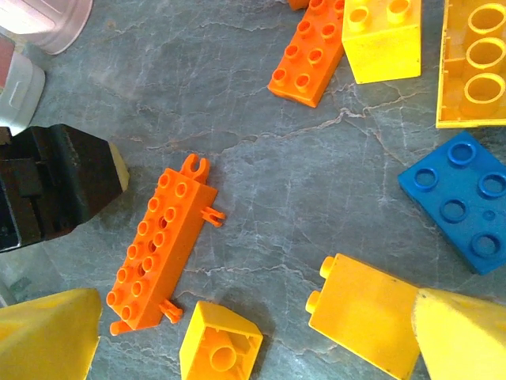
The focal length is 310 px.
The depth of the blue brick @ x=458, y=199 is 0.116 m.
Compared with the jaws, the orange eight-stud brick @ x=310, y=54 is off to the right.
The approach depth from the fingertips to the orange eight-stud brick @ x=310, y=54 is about 0.120 m.
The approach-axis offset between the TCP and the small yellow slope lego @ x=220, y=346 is 0.032 m.
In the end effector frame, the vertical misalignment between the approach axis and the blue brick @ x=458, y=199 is 0.018 m up.
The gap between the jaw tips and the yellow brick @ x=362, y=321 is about 0.047 m.
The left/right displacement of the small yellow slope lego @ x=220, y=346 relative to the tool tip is 0.018 m left.
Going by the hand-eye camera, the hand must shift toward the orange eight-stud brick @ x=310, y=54 up.
